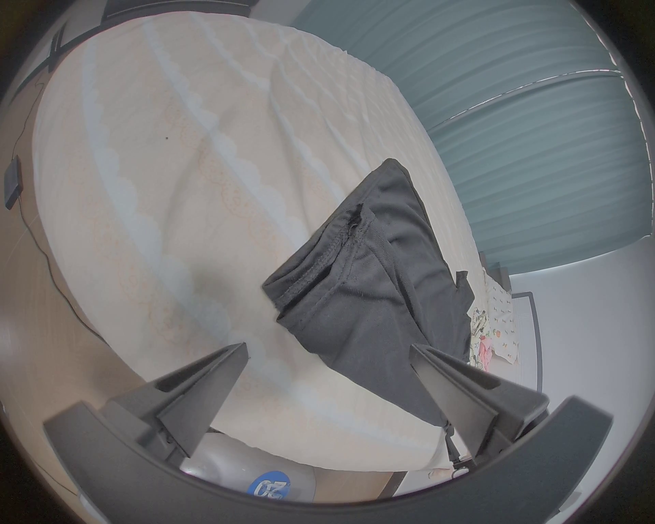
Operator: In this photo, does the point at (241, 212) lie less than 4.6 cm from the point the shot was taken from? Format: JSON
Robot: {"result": false}
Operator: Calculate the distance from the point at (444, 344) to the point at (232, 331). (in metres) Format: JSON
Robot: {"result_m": 0.376}
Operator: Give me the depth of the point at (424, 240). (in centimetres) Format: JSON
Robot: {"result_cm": 28.5}
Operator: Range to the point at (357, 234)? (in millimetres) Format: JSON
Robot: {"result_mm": 159}
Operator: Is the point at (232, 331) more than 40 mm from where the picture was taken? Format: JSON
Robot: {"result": true}
